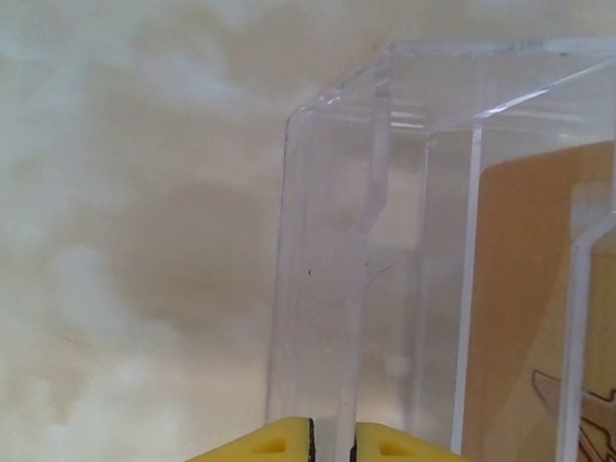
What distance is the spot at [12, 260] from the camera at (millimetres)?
roughly 124 mm
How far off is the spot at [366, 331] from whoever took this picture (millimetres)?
roughly 118 mm
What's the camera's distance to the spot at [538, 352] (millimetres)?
roughly 85 mm
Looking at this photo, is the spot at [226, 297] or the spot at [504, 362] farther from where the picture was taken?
the spot at [226, 297]
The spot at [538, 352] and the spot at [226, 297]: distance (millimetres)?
roughly 68 mm
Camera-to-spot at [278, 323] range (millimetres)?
roughly 119 mm
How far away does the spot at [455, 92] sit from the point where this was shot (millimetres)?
roughly 118 mm
